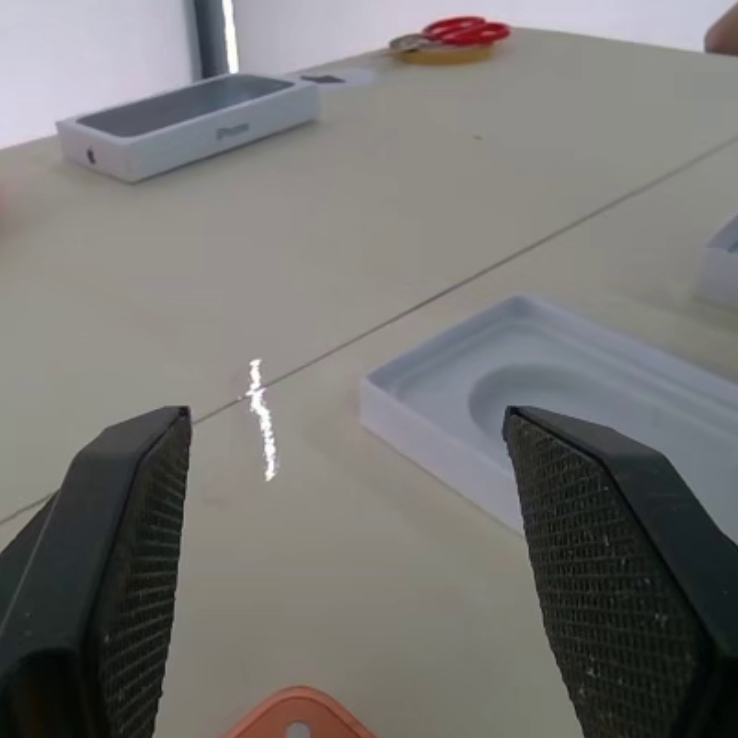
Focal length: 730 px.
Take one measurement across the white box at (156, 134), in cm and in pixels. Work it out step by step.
Real size: about 20.3 cm
Opposite edges: (66, 159), (316, 91)
Size in the image = sqrt((316 - 66)^2 + (159 - 91)^2) = 259 px
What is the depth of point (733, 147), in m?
0.483
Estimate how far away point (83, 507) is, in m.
0.070
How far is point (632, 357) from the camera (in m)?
0.277
